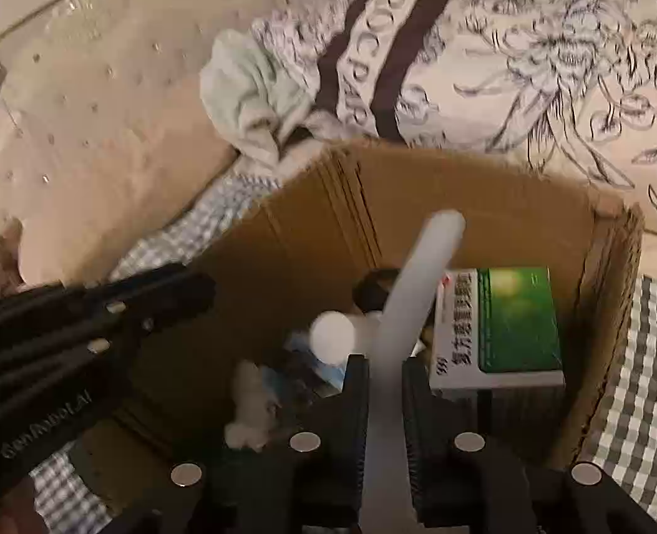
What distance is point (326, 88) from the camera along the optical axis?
0.465m

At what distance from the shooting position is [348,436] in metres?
0.086

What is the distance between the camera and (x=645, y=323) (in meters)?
0.244

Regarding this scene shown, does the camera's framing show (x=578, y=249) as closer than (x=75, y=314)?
No

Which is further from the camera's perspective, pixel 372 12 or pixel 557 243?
pixel 372 12

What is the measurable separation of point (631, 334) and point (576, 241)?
0.136m

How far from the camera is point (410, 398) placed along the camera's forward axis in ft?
0.329

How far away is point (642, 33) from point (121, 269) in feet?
2.380

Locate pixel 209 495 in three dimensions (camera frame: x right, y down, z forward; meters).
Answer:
(-0.027, 0.047, 0.068)

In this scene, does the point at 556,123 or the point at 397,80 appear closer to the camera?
the point at 556,123

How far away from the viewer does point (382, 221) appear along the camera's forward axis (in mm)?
322

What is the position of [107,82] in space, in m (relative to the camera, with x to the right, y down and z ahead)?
(-0.746, -0.593, 1.009)

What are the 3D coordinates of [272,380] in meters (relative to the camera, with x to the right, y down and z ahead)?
(-0.040, 0.078, 0.257)

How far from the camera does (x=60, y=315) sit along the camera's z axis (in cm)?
13.4

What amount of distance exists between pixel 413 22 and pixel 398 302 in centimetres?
37.9

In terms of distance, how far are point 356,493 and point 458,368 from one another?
146mm

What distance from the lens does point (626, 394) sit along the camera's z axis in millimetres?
216

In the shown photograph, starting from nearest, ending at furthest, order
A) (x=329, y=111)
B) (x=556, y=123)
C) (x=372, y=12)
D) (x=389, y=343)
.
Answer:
(x=389, y=343), (x=556, y=123), (x=372, y=12), (x=329, y=111)

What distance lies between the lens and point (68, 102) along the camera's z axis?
0.949m

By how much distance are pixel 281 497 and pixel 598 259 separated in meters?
0.217

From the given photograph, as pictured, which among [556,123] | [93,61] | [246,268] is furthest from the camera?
[93,61]

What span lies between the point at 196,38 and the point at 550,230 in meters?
1.396

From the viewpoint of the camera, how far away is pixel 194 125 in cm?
61.8
